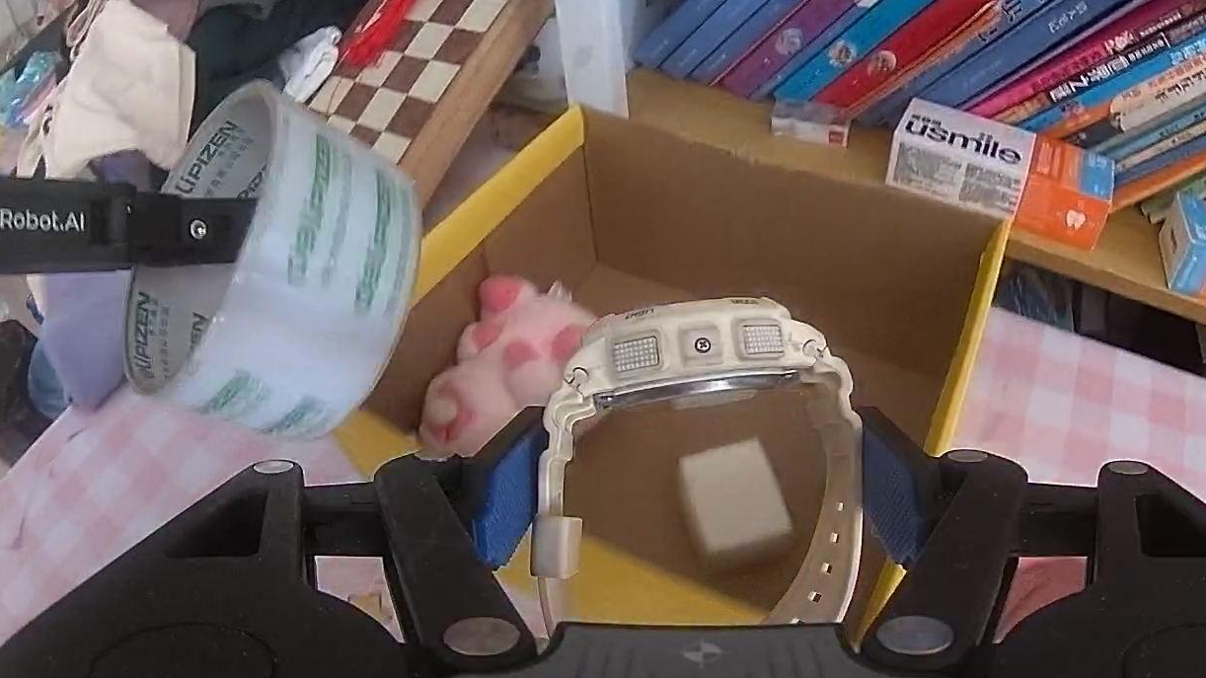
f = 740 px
- Compared with the white watch, does the sponge need the focus ring turned more toward infinity? Return JSON.
- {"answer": "yes"}
- In a pixel editor, which arrow, right or left, would you hold to drag a marker placed on the pink plush toy over to the sponge? Return JSON.
- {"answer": "right"}
- After the wrist spins the camera half a turn around its viewing axis, where would the sponge be relative to the pink plush toy: right or left? Return JSON.
- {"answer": "left"}
- If you stood where the camera is, facing the same way, which way, right or left, would you turn your head to look straight at the tape roll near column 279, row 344? Return JSON.
- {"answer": "left"}
- If the image were cropped to keep only x < width / 2, would the tape roll be cut out? Return JSON.
- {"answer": "no"}
